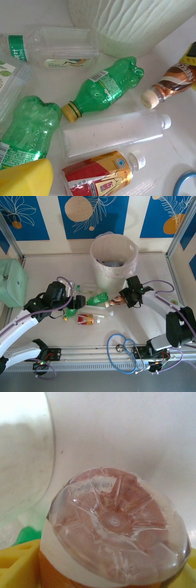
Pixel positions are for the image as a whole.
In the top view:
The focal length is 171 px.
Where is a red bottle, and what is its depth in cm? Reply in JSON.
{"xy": [99, 178], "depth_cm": 23.4}
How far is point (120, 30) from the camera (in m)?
0.285
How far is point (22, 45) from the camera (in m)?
0.252
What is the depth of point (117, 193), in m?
0.296
